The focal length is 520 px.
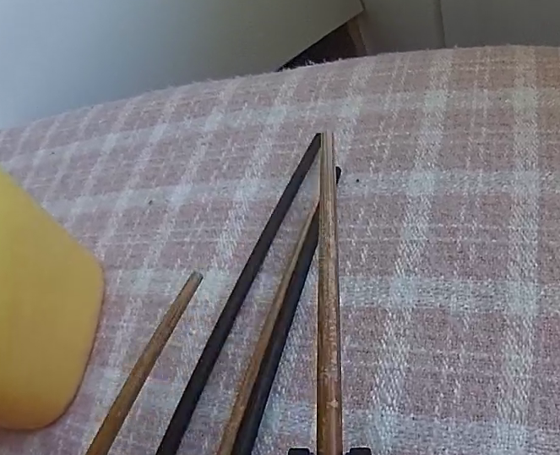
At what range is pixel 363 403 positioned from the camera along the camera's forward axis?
150mm

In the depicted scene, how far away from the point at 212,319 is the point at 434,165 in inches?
3.99

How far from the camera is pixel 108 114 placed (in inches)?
12.57

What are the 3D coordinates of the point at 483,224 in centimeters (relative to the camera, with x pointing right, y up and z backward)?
(6.8, 0.3, -16.7)

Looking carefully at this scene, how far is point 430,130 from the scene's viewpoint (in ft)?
0.658

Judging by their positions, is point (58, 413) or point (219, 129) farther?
point (219, 129)

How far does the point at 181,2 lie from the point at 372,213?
324 millimetres

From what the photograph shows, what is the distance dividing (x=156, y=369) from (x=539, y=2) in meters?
0.311

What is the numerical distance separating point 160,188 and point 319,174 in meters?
0.085

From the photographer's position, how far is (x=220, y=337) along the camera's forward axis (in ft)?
0.609

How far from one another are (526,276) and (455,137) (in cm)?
6.7

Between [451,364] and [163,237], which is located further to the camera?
[163,237]

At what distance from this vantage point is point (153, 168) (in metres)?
0.263

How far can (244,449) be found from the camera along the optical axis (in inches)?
6.10

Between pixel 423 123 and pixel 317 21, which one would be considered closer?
pixel 423 123

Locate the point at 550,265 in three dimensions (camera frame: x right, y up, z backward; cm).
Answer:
(8.5, -1.0, -14.9)

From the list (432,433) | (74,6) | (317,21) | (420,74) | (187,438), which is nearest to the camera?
(432,433)

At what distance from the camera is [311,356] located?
6.59 inches

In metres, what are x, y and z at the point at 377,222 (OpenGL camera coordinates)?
(0.035, 0.002, -0.186)

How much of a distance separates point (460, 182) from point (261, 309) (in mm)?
85

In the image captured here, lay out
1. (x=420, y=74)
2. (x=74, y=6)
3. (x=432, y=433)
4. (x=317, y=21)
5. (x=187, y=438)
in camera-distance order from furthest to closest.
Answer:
(x=317, y=21)
(x=74, y=6)
(x=420, y=74)
(x=187, y=438)
(x=432, y=433)

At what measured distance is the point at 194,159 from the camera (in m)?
0.252

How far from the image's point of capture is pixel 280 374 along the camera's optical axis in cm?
16.8
